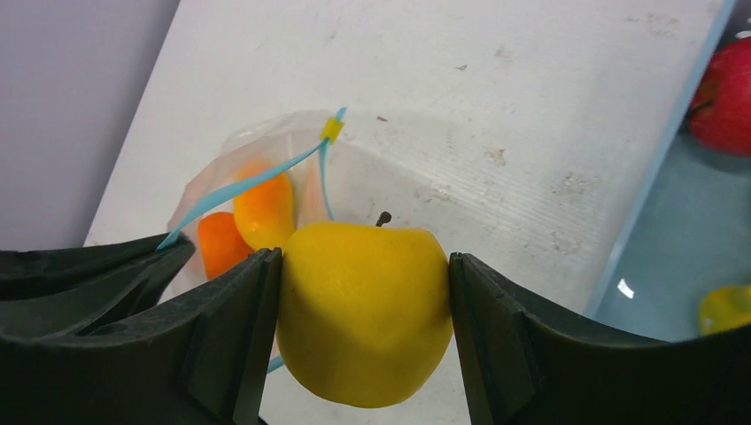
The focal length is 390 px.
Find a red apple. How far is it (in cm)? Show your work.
Location: (726, 97)
Edges: (719, 50), (719, 150)
Size in pixels = 150 - 50 = 100 px
True size ≈ 6.3 cm
Depth = focal length * true size / size in pixels = 390 * 6.3 / 100 = 24.6 cm
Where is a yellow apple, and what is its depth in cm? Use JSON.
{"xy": [365, 310], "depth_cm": 12.2}
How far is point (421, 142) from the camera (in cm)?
37.8
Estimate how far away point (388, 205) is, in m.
0.384
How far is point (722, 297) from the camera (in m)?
0.229
